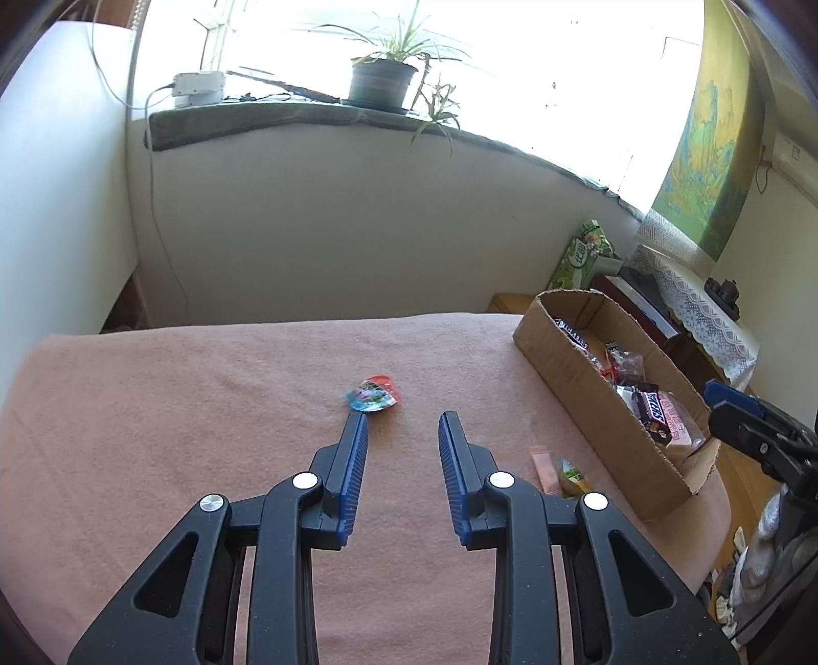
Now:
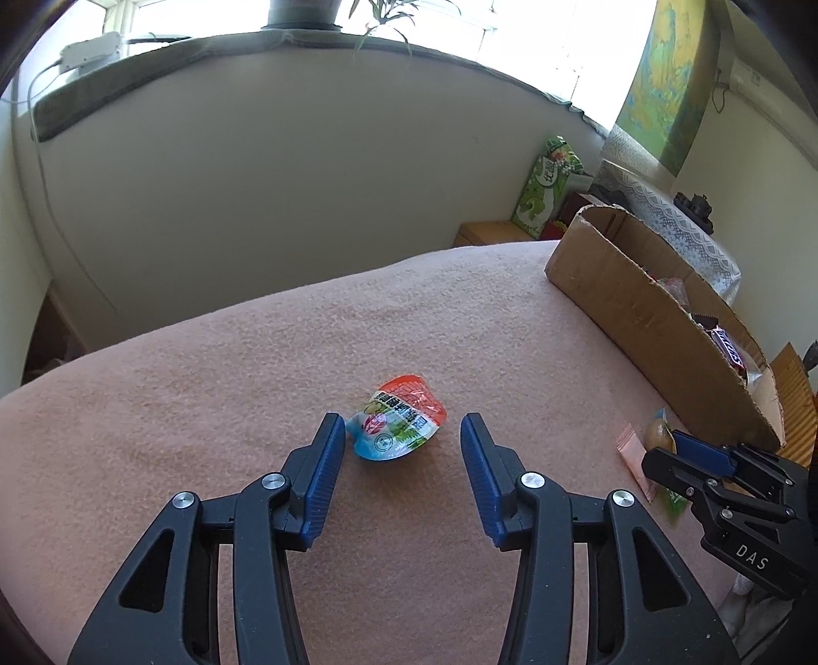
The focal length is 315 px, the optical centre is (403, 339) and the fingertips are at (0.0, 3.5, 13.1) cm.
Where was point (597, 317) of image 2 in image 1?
[543, 372]
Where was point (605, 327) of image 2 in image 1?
[547, 380]
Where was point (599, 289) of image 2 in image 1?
[543, 351]
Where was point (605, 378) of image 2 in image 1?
[530, 413]
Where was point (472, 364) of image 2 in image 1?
[431, 383]
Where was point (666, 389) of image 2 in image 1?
[587, 430]
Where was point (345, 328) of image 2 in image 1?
[362, 347]
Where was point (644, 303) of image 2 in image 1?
[569, 363]
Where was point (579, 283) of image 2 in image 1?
[531, 346]
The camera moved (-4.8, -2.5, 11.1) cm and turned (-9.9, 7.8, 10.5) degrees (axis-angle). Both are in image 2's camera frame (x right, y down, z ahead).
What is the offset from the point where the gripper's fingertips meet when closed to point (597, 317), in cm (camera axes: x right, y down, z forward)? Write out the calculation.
Match in image 1: (543, 372)
Lens distortion: too large to triangulate
Estimated depth ~ 20.7 cm
Right of the camera ~ 14.8 cm
Down from the camera ~ -1.7 cm
Offset = (right, down, depth) - fingertips = (14.8, -1.7, 20.7) - (0.0, 3.5, 13.1) = (14.8, -5.2, 7.6) cm
If I closed now, would that point be between the fingertips? no
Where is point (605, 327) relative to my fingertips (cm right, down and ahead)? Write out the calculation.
Match in image 1: (547, 380)
Lens distortion: too large to triangulate
Estimated depth ~ 20.5 cm
Right of the camera ~ 15.4 cm
Down from the camera ~ -0.9 cm
Offset = (right, down, depth) - fingertips = (15.4, -0.9, 20.5) - (0.0, 3.5, 13.1) = (15.4, -4.4, 7.4) cm
If I closed now, would that point be between the fingertips? no
